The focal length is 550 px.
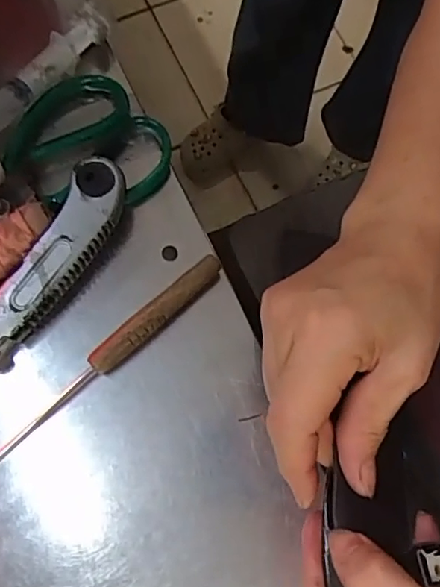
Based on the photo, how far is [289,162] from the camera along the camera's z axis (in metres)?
1.353

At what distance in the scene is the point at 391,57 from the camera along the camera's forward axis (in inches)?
39.82

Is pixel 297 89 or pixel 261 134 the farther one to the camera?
pixel 261 134

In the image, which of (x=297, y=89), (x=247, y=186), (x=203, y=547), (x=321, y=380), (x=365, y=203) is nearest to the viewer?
(x=321, y=380)

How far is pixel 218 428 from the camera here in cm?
33.0

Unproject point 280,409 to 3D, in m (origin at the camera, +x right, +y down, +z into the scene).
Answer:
(0.024, 0.047, 0.218)

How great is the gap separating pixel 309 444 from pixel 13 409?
20.4 cm

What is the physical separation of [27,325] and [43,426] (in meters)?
0.062

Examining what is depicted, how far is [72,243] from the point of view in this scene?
1.130ft

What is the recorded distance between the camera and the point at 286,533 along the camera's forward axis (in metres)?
0.307

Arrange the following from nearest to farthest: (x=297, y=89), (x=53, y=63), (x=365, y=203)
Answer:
(x=365, y=203)
(x=53, y=63)
(x=297, y=89)

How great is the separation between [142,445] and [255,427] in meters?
0.069

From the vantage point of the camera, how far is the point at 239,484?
0.318 m

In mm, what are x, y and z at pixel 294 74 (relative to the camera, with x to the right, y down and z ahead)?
(137, -398, 1019)

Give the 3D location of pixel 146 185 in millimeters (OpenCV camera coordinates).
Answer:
(-49, -72, 378)

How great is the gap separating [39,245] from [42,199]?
4.6 centimetres

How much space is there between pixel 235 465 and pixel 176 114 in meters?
1.330

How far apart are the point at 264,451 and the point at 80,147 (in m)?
0.238

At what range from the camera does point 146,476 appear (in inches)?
12.61

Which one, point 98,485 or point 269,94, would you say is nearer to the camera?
point 98,485

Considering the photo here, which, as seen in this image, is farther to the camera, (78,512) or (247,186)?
(247,186)

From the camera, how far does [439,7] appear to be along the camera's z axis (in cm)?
31.1

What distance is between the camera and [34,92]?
1.261 ft
